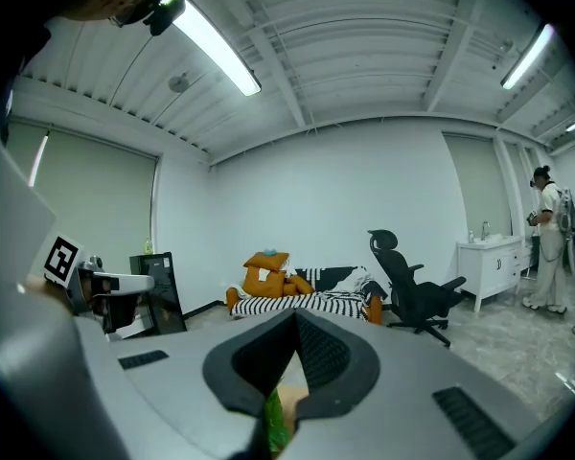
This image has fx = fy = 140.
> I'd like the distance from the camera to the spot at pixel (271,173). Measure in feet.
roughly 7 feet
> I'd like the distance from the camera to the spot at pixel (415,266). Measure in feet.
roughly 4 feet
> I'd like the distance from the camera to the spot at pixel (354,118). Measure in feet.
roughly 5 feet
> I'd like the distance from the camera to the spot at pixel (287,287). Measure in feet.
roughly 6 feet
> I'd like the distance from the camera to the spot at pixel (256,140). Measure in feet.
roughly 8 feet
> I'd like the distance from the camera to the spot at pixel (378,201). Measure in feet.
roughly 5 feet
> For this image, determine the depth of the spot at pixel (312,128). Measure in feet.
roughly 7 feet
